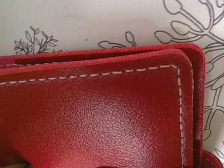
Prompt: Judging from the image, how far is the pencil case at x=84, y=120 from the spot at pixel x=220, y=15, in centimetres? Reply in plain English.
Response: A string stretched from the pencil case at x=84, y=120 to the spot at pixel x=220, y=15 would measure 5.1 centimeters.

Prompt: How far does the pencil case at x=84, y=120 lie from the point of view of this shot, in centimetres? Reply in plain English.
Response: The pencil case at x=84, y=120 is at a depth of 7.2 centimeters.

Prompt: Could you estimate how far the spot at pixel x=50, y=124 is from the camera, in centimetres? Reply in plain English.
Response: By my estimate, the spot at pixel x=50, y=124 is 7.5 centimeters from the camera.

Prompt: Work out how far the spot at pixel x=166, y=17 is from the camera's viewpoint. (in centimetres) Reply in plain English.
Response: The spot at pixel x=166, y=17 is at a depth of 6.5 centimeters.

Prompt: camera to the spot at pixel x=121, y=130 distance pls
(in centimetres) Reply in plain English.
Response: In this image, the depth of the spot at pixel x=121, y=130 is roughly 7.1 centimeters.

